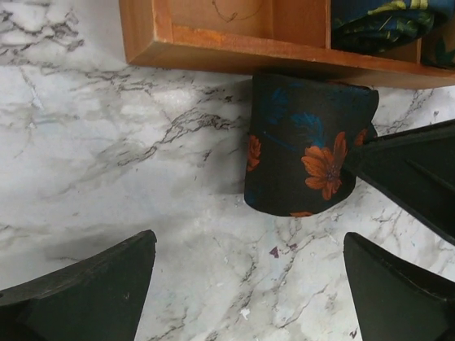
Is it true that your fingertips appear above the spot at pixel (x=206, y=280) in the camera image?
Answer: yes
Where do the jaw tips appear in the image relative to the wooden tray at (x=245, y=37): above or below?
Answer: below
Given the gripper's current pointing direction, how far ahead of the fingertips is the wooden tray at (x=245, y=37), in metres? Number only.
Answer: 0.059
